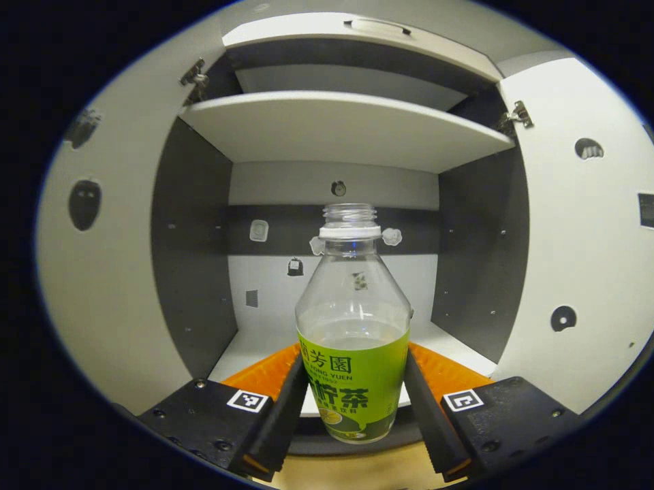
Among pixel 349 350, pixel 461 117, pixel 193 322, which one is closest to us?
pixel 349 350

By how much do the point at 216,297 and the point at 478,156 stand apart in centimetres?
60.0

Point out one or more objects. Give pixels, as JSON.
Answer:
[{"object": "clear bottle", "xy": [354, 327]}]

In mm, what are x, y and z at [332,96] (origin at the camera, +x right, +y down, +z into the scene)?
(-2, -204, 207)

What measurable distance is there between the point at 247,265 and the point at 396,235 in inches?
13.76

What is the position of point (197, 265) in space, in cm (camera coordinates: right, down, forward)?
(-21.3, 3.6, 30.9)

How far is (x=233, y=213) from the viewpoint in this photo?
45.0cm

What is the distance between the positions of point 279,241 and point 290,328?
23.5cm

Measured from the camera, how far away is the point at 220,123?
24.5 cm

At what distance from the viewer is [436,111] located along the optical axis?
218mm

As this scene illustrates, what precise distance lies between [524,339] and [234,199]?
62.5 centimetres

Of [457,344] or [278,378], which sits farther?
[457,344]

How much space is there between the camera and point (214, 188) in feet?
1.20

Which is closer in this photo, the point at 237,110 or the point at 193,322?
the point at 237,110

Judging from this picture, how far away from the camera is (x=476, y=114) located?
11.22 inches

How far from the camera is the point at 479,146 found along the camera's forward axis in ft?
0.89

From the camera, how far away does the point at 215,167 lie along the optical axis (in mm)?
350

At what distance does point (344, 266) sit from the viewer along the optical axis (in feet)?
0.36
